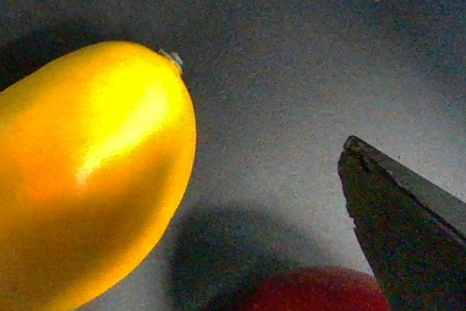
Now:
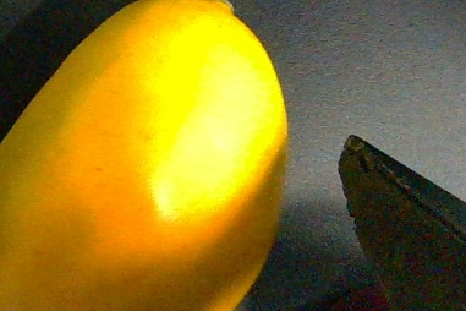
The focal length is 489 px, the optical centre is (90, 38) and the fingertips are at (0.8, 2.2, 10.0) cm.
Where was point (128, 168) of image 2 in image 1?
[64, 156]
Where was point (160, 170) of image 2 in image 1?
[88, 163]
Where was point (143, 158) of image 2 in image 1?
[76, 152]
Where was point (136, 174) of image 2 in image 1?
[69, 161]
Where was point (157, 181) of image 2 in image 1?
[83, 171]
